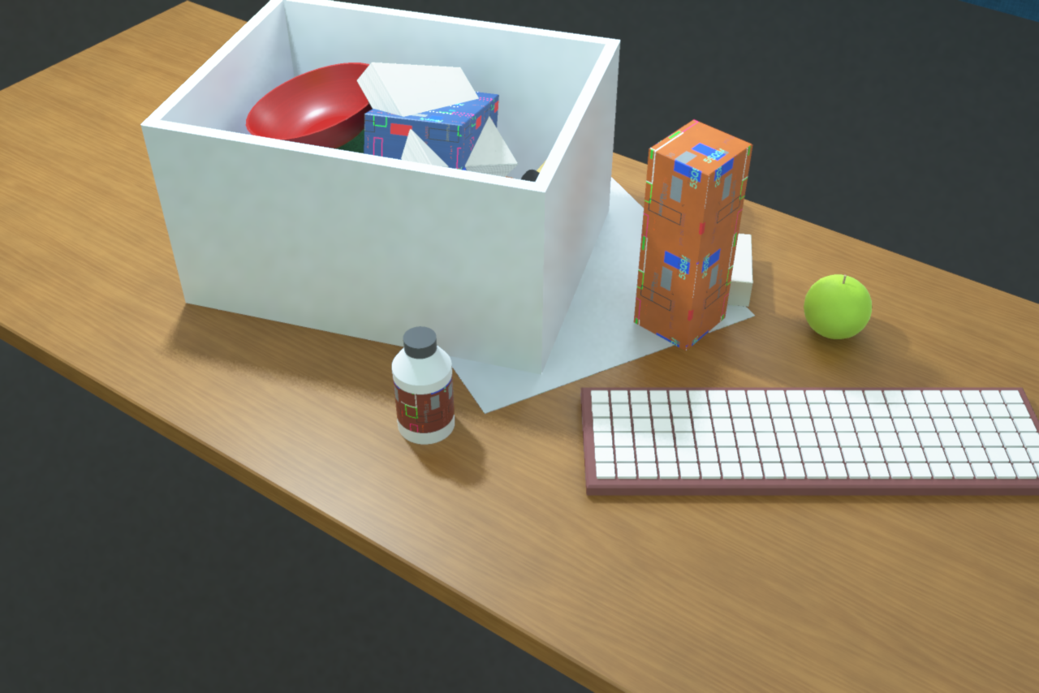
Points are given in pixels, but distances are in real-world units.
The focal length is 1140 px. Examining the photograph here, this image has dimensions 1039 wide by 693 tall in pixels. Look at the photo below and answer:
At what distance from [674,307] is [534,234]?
0.20 meters

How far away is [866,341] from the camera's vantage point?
118.4 centimetres

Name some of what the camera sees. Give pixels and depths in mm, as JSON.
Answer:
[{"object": "bowl", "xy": [313, 108], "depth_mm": 1244}, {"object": "keyboard", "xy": [809, 441], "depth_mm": 1054}]

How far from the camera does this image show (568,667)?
0.91 meters

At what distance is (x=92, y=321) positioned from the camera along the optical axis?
1207 millimetres

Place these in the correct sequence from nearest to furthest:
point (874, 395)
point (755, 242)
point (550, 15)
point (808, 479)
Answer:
point (808, 479) → point (874, 395) → point (755, 242) → point (550, 15)

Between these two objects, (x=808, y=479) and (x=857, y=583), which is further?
(x=808, y=479)

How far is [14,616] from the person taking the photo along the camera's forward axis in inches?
76.00

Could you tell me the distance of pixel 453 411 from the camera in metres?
1.08

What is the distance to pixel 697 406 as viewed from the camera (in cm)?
108.8

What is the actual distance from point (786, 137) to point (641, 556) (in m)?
2.32

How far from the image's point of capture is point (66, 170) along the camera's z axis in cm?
142.5

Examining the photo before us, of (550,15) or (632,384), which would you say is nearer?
(632,384)

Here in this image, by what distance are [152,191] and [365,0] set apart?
2.51 metres

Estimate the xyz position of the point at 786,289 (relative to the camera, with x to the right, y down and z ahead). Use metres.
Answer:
(0.294, -0.063, 1.249)

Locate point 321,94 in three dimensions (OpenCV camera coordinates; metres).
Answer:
(-0.218, -0.277, 1.246)

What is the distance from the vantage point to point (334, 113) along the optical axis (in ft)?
4.07

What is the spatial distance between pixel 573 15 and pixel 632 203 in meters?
2.43
